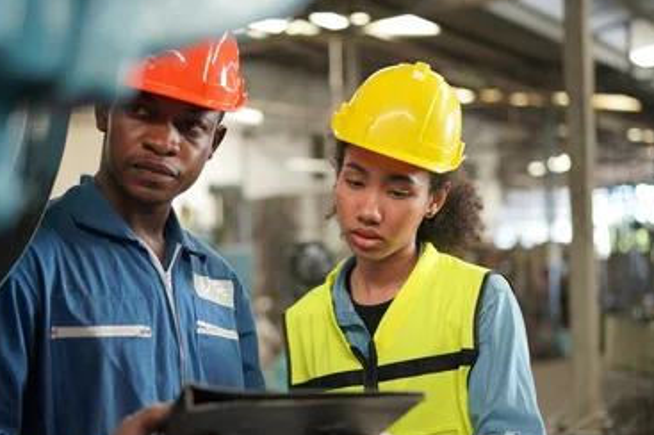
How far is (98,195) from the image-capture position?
153 centimetres

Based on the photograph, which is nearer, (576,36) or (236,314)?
(236,314)

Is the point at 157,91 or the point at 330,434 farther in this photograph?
the point at 157,91

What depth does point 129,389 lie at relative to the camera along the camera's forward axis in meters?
1.39

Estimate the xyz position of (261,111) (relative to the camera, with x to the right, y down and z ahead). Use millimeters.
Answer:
(-956, -1527, 13659)

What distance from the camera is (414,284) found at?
5.98 feet

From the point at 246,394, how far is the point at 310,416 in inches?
3.1

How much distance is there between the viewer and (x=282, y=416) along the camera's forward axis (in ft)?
3.28

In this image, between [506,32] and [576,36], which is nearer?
[576,36]

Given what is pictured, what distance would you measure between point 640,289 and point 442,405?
11.4 meters

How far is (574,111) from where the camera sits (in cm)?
615

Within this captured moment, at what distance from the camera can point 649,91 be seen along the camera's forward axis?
49.2 feet

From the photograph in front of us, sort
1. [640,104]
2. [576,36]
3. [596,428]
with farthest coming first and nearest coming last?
[640,104] → [576,36] → [596,428]

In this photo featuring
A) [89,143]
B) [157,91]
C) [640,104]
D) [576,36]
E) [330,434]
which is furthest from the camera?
[640,104]

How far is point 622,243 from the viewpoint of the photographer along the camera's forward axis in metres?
13.7

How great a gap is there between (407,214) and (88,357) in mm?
740

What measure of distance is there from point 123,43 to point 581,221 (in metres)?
5.65

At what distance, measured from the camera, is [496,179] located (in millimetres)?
20203

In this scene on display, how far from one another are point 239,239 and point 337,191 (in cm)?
681

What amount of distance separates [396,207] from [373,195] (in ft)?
0.17

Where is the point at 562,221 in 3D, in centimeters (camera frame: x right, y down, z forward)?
(613, 13, 2485)

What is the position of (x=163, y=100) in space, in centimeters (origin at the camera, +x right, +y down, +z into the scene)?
(-27, -19, 156)

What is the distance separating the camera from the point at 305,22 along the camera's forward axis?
10.5 metres
